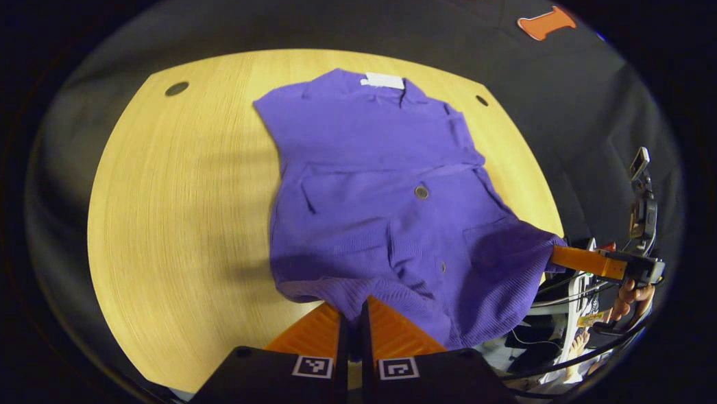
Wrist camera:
1. which one is more distant pixel (258, 196) or pixel (423, 333)
Pixel (258, 196).
2. Measure how far pixel (493, 200) and pixel (258, 196) are from each other.
44.9 centimetres.
3. Pixel (201, 254) vs pixel (374, 58): is the first one farther from the camera?
No.
4. Which is farther away in this picture, pixel (175, 250) or pixel (493, 200)?
Pixel (493, 200).
5. Tell me the distance from the viewpoint to pixel (416, 273).
29.1 centimetres.
